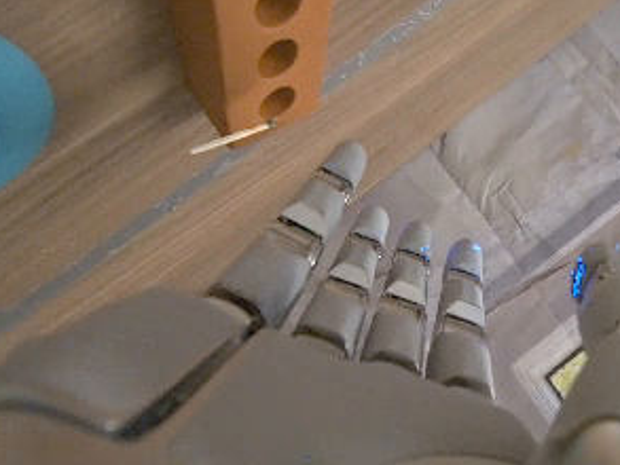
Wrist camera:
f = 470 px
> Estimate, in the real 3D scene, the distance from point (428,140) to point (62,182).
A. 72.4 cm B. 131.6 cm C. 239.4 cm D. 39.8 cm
D
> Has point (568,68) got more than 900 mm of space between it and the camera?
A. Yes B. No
B
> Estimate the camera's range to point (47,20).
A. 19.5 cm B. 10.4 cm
A
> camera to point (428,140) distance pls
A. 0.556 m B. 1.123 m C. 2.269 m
A
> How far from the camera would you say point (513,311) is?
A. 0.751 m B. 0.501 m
B
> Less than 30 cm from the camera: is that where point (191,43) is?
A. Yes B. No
A
